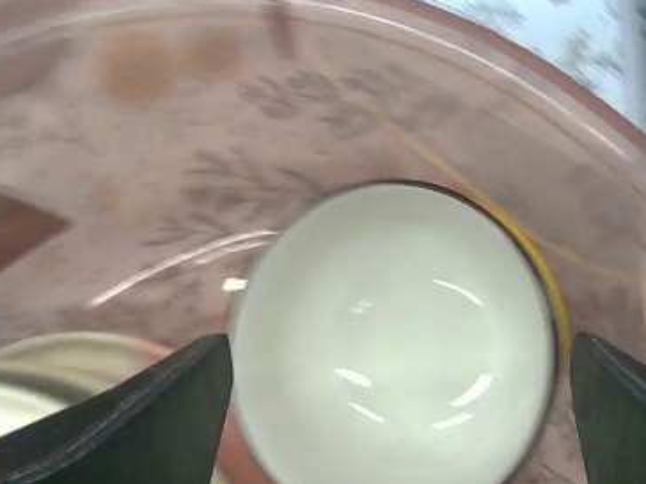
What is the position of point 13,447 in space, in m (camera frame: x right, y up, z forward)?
(-0.038, -0.026, 0.090)

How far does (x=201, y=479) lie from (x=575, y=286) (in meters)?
0.235

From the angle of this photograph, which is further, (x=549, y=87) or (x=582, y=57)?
(x=582, y=57)

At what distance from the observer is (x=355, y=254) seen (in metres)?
0.230

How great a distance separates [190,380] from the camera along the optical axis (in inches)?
4.93

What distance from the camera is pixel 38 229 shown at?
0.937 feet

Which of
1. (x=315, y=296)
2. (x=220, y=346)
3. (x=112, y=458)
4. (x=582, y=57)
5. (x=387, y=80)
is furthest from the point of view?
(x=582, y=57)

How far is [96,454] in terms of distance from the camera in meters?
0.089

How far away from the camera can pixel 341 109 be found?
346mm

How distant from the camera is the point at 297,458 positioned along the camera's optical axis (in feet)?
0.761

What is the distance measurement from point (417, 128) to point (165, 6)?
172mm

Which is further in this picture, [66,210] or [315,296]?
[66,210]

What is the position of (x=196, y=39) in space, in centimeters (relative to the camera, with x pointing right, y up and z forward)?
(-3.5, 5.7, 20.2)

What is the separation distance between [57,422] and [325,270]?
0.141 meters

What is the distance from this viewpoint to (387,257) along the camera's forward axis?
0.737ft

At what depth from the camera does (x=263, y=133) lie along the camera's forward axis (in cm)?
34.8

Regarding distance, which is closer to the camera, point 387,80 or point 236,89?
point 387,80

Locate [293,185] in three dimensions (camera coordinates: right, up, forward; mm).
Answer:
(-13, 27, 342)

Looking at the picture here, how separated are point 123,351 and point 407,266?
12.8 centimetres

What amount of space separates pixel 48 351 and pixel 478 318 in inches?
6.74

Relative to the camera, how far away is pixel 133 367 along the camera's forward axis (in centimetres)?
27.5

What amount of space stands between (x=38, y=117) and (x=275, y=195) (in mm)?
137

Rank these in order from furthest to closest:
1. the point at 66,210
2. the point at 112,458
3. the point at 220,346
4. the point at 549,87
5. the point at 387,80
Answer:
the point at 66,210, the point at 387,80, the point at 549,87, the point at 220,346, the point at 112,458
